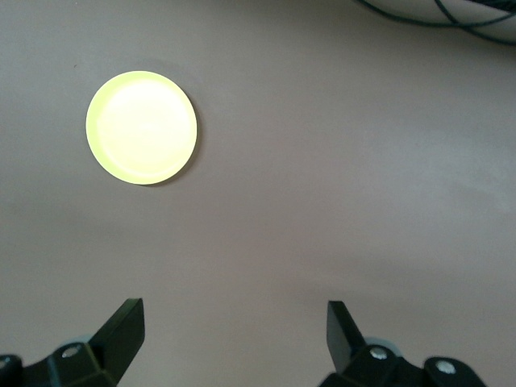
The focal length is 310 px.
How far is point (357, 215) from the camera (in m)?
0.540
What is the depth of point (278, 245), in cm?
54.6
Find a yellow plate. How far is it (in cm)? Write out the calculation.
Location: (140, 117)
Edges: (141, 71), (141, 184)
Size in the image = 184 - 71 = 113 px
Physical size: about 18.6 cm
Depth = focal length * physical size / size in the image = 310 * 18.6 / 113 = 51.0 cm
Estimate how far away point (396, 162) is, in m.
0.532
